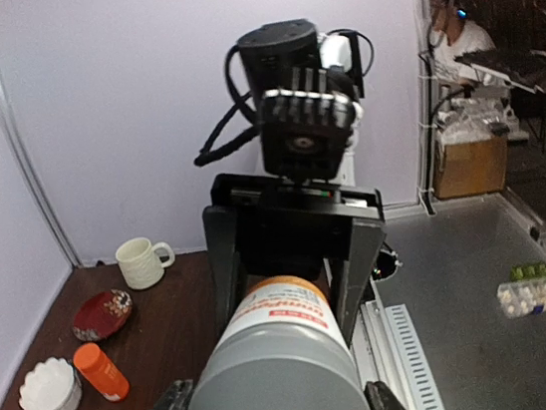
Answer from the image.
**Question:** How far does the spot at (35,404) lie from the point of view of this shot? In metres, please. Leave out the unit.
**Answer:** 0.434

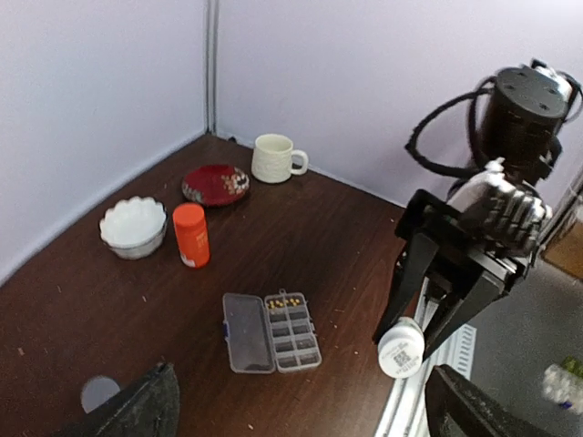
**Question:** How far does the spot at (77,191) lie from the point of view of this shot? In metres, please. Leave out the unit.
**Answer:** 0.569

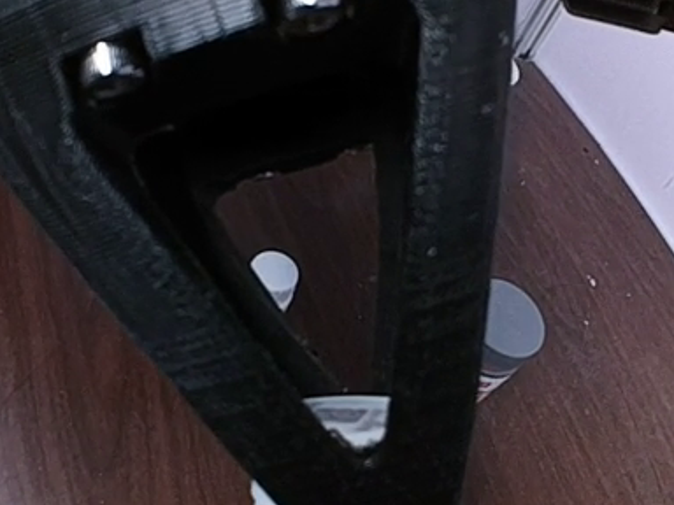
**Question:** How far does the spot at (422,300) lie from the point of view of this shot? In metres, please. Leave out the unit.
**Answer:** 0.058

